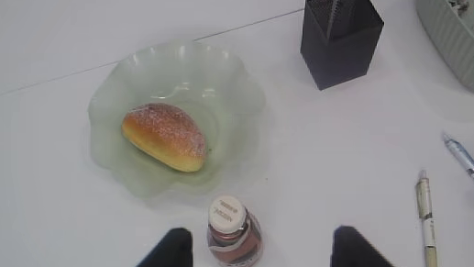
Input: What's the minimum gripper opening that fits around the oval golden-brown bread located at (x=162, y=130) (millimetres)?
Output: 67
